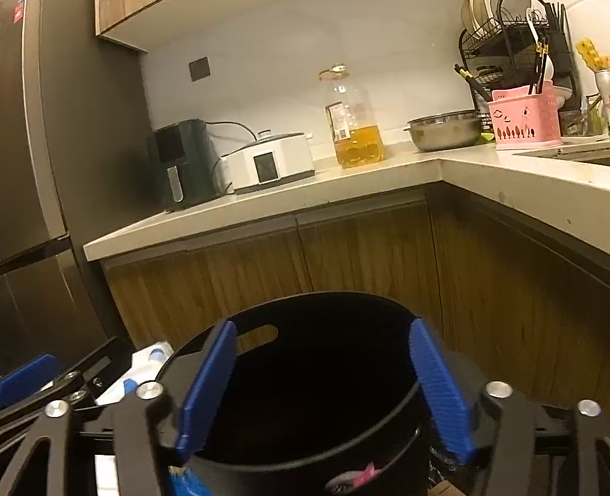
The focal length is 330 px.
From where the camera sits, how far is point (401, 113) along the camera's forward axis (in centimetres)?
115.7

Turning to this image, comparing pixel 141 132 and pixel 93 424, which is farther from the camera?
pixel 141 132

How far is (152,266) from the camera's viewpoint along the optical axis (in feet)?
2.741

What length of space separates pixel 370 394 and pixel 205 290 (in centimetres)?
59.9

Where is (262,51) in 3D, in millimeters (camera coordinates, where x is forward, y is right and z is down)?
(1155, -176, -775)

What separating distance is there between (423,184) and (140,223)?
868mm

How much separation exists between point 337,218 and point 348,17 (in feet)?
2.972

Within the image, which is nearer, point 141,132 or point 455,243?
point 455,243

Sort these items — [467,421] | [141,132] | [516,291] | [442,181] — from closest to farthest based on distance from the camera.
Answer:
[467,421] < [516,291] < [442,181] < [141,132]

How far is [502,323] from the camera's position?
0.495m

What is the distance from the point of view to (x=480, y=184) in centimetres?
42.7

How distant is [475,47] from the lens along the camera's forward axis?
951 millimetres

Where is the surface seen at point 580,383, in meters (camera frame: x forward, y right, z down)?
(0.242, 0.290, 0.147)

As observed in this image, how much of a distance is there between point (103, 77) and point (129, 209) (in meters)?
0.516

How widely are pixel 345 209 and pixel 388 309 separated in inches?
18.07

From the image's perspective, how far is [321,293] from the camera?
0.345 metres

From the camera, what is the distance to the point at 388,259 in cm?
74.6

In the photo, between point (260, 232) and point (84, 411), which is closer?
point (84, 411)

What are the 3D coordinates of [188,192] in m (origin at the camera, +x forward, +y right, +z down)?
(1.069, -0.392, -0.184)

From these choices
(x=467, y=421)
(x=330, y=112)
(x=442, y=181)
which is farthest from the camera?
(x=330, y=112)

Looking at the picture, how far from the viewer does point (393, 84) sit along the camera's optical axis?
1131 millimetres

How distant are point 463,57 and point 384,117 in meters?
0.417

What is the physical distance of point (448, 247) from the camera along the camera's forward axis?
2.315ft
